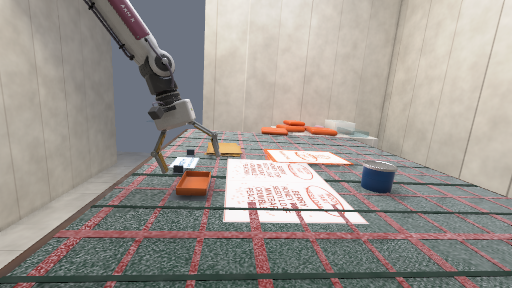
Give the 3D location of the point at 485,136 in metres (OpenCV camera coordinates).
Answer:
(1.480, -0.048, 1.518)

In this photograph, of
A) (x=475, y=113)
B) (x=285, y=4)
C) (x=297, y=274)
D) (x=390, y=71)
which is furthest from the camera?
(x=390, y=71)

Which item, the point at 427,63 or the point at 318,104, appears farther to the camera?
the point at 318,104

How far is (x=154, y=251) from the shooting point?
406 mm

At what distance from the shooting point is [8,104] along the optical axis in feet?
5.246

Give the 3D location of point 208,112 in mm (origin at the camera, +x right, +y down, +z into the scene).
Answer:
(-479, -317, 2372)

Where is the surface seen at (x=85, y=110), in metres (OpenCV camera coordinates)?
(-1.771, -0.348, 2.444)

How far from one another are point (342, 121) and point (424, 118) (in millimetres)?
697

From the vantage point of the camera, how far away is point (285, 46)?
7.590ft

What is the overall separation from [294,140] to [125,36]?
1200 mm

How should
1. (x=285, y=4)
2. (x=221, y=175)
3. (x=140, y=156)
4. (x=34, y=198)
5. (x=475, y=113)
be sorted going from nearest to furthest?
(x=221, y=175) → (x=475, y=113) → (x=34, y=198) → (x=285, y=4) → (x=140, y=156)

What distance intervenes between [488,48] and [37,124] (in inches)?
128.76

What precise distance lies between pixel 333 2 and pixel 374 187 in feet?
7.128

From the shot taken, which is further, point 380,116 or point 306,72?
point 380,116

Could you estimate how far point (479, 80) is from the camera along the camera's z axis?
1572 millimetres

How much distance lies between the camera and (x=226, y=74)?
2314mm

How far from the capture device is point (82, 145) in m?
2.423

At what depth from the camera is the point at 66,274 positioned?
344mm

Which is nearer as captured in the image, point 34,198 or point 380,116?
point 34,198

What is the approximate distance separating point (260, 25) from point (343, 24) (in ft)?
2.708

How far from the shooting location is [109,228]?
1.515ft

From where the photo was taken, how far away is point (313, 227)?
1.701 feet

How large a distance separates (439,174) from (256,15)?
1980 mm
